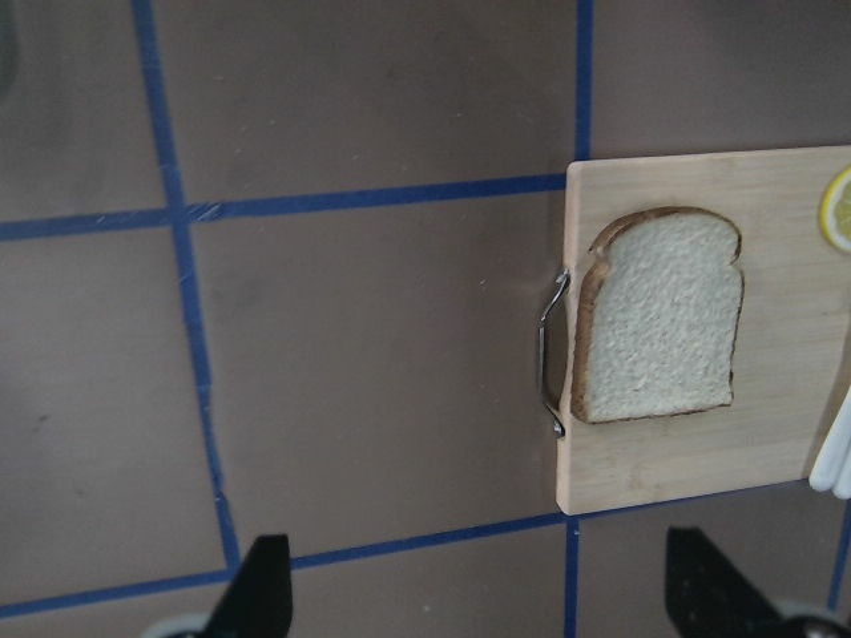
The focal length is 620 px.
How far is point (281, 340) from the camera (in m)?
0.37
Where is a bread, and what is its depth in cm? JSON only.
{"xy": [660, 295], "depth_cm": 38.1}
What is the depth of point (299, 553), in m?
0.42
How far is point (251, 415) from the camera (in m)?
0.38
